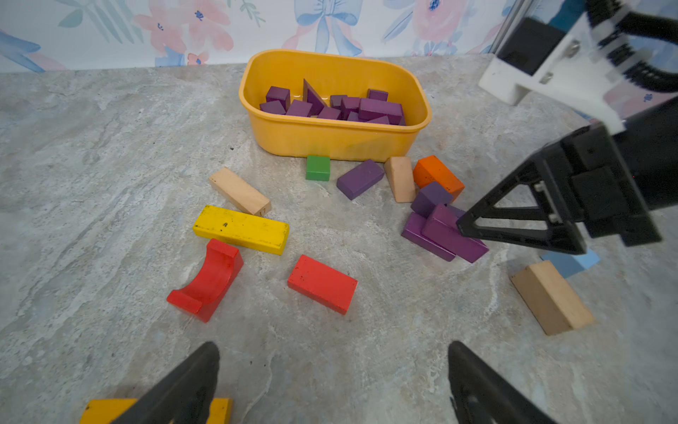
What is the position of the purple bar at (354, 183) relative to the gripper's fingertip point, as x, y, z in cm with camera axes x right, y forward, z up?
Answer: (2.4, 19.8, 8.7)
